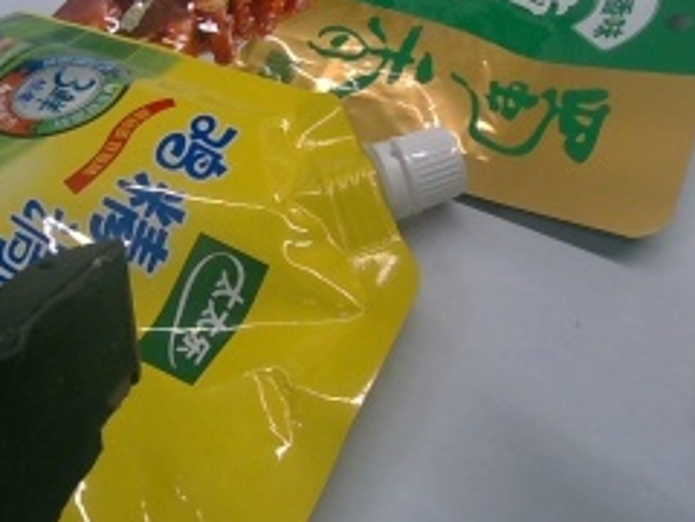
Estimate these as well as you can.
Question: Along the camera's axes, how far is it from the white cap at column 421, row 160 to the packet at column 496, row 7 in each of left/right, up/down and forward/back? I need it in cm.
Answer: 2.9 centimeters right; 5.7 centimeters up; 5.5 centimeters forward

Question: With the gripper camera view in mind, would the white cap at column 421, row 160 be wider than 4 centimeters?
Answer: No

